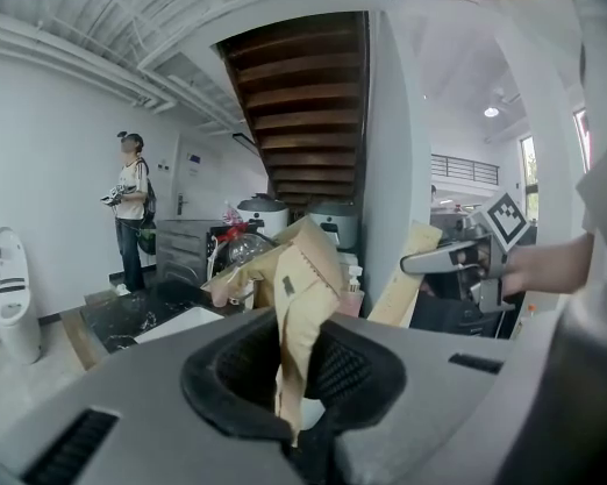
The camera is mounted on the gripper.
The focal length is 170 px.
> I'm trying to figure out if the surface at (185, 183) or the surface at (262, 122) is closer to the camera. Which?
surface at (262, 122)
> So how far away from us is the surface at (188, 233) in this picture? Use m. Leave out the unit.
0.91
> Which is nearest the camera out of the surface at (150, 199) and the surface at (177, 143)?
surface at (150, 199)
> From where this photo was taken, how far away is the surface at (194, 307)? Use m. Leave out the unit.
0.64
